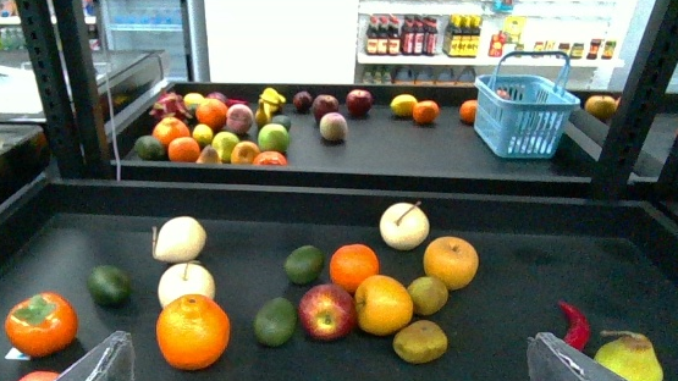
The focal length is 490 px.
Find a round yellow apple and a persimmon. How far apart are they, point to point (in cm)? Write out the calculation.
Round yellow apple: pixel (452, 261), depth ≈ 81.5 cm
Persimmon: pixel (40, 322), depth ≈ 64.8 cm
Offset across the image ≈ 61.2 cm
Depth offset = 81.5 − 64.8 = 16.7 cm
Total distance = √(offset across the image² + depth offset²) = √(61.2² + 16.7²) = 63.4 cm
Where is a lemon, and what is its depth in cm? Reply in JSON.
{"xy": [208, 136], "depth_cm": 154.1}
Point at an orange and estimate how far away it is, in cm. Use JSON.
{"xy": [353, 266], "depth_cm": 78.9}
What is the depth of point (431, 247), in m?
0.85
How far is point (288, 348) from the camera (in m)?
0.70
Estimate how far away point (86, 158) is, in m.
1.05
